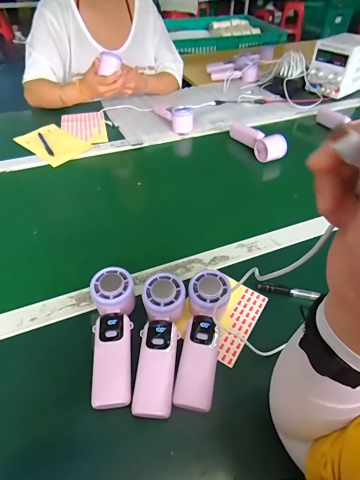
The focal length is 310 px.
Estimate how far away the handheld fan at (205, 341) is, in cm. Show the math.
Edges: (212, 270), (188, 410)
Physical size: about 17.6 cm
Size in pixels = sqrt((212 - 188)^2 + (410 - 270)^2) = 142 px
Distance from the camera = focal length * physical size / size in pixels = 310 * 17.6 / 142 = 38.4 cm
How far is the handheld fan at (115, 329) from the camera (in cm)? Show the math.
Edges: (112, 267), (113, 408)
Physical size: about 17.8 cm
Size in pixels = sqrt((113 - 112)^2 + (408 - 267)^2) = 141 px
Distance from the camera = focal length * physical size / size in pixels = 310 * 17.8 / 141 = 39.1 cm
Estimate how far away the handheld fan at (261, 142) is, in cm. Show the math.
Edges: (229, 135), (287, 150)
Physical size: about 14.8 cm
Size in pixels = sqrt((287 - 229)^2 + (150 - 135)^2) = 60 px
Distance from the camera = focal length * physical size / size in pixels = 310 * 14.8 / 60 = 76.5 cm
